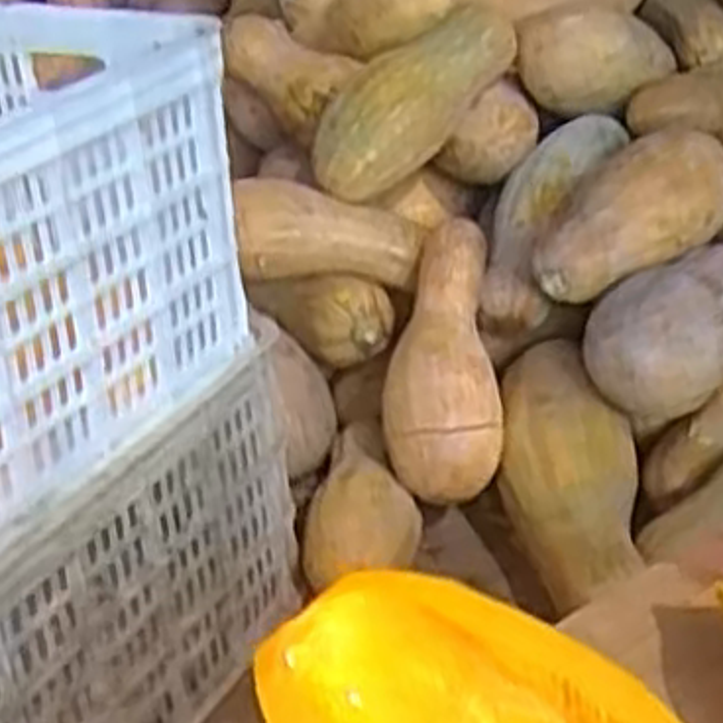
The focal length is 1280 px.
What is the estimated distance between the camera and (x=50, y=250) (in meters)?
0.86

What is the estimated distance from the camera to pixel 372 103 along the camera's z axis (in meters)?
1.39

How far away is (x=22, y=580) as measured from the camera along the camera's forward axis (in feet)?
2.94

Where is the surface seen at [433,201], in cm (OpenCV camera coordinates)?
(8.5, -19.0, 150.6)

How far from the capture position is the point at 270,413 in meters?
1.14

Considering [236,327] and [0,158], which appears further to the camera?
[236,327]

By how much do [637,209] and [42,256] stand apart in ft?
2.12

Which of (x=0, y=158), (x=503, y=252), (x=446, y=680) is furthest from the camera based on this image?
(x=503, y=252)

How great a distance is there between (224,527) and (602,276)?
0.44m

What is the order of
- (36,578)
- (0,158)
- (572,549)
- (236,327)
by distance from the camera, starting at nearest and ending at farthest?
1. (0,158)
2. (36,578)
3. (236,327)
4. (572,549)

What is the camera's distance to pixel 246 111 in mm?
1565

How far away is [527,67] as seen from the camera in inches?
55.44

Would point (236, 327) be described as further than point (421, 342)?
No

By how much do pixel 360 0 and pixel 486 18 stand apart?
16.0 centimetres

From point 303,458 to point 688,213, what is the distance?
0.48 m

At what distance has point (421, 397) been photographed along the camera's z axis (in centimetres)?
123.6

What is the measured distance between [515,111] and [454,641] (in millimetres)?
944

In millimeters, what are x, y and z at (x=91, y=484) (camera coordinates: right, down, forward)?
(-192, 87, 933)

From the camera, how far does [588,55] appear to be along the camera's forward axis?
4.631 feet

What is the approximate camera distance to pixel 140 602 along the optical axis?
1.04 metres

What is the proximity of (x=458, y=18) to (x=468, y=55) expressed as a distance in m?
0.05

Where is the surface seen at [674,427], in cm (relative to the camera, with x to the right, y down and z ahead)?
(31.7, 6.6, 129.0)

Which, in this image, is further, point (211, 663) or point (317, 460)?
point (317, 460)
